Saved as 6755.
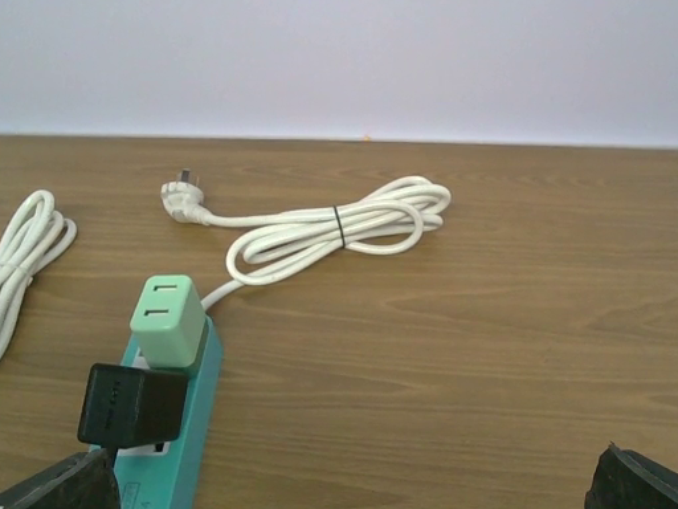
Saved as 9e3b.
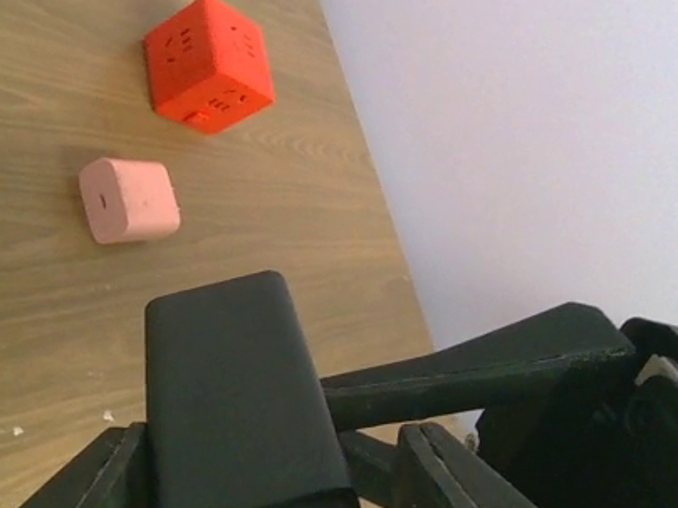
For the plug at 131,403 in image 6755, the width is 3.3 centimetres.
